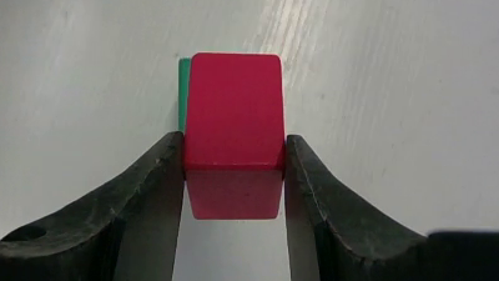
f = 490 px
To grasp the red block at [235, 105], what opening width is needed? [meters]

0.028 m

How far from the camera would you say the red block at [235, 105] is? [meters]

0.147 m

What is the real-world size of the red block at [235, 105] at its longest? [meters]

0.056 m

